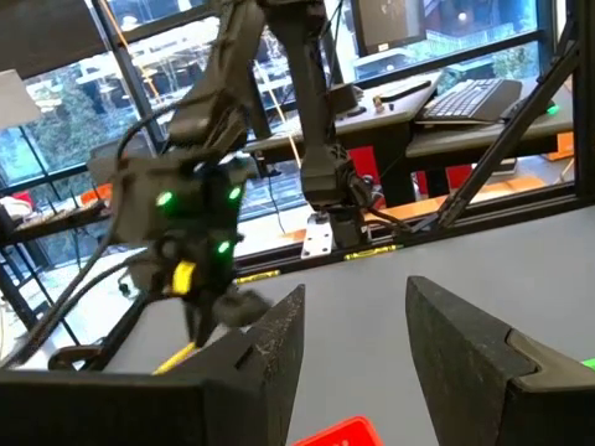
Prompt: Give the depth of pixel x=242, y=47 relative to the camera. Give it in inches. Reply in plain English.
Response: The estimated depth of pixel x=242, y=47 from the camera is 17.2 in.

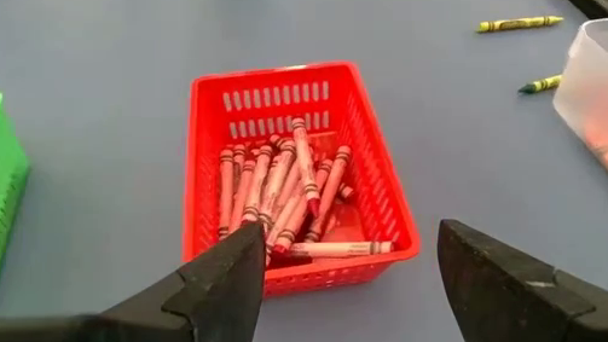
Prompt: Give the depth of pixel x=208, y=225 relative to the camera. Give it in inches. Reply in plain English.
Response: The estimated depth of pixel x=208, y=225 from the camera is 8.6 in.

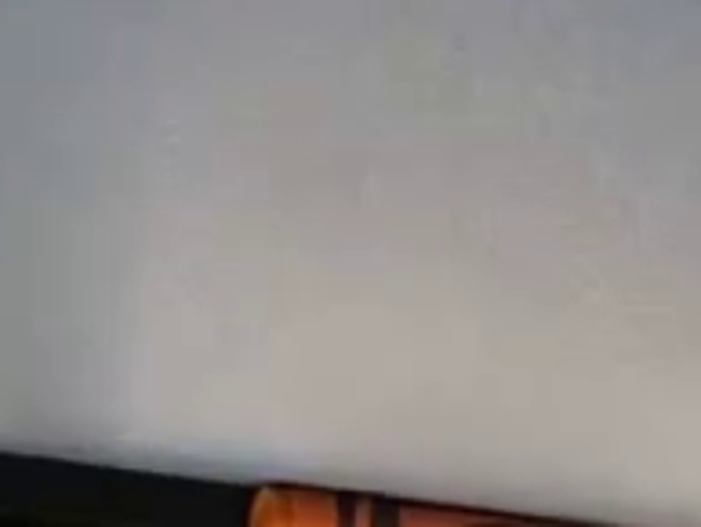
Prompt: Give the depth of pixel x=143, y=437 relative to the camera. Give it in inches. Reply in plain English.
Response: The estimated depth of pixel x=143, y=437 from the camera is 4.1 in.

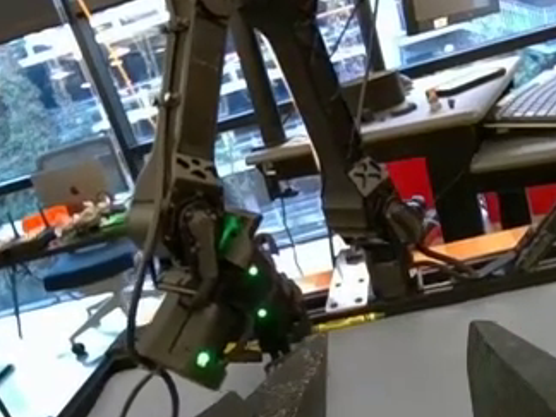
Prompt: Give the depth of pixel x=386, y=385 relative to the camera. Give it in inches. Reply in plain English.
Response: The estimated depth of pixel x=386, y=385 from the camera is 19.6 in.

